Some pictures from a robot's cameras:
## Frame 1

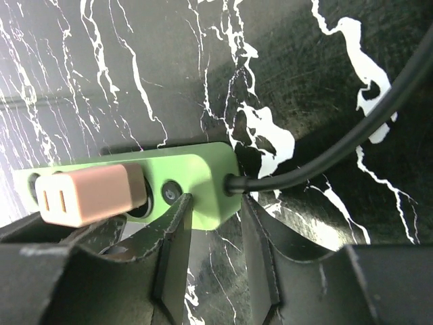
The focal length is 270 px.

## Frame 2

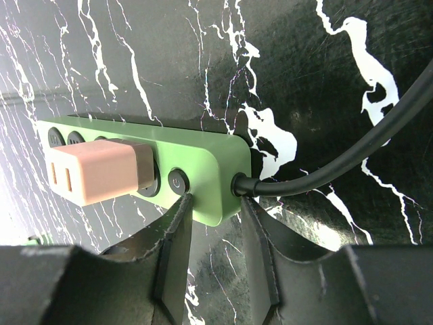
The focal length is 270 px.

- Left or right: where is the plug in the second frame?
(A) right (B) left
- B
